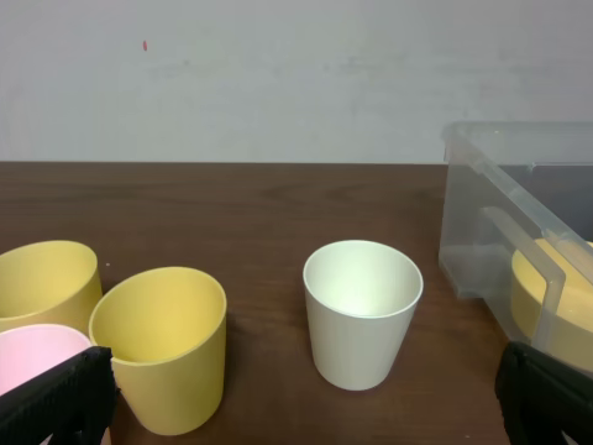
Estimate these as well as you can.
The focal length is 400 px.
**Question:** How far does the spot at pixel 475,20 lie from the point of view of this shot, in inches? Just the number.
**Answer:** 20.0

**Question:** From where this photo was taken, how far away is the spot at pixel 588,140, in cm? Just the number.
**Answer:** 35.2

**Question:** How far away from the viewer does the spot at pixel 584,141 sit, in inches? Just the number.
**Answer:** 13.9

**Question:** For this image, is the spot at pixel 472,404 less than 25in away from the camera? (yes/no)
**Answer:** Yes.

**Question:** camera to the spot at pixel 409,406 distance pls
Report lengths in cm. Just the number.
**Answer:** 26.8

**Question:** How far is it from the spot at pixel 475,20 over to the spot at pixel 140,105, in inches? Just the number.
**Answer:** 18.5

